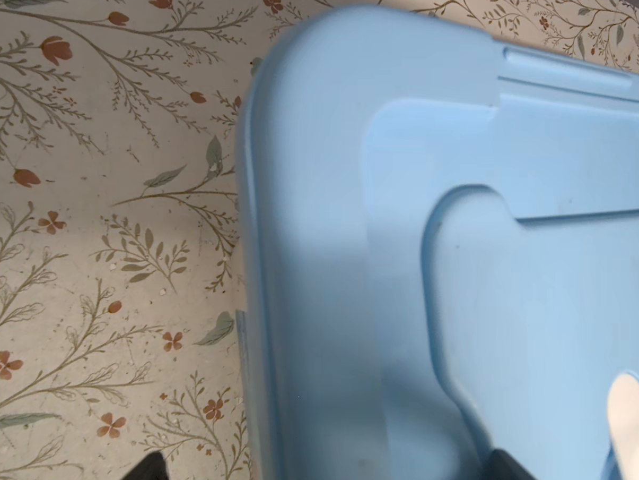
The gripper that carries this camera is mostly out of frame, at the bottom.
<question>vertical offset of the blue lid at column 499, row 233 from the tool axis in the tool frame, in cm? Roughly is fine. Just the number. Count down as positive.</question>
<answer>-5</answer>
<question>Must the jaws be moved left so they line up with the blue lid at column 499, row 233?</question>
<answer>no</answer>
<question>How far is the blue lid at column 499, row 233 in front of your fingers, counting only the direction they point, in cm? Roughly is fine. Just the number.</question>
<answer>4</answer>
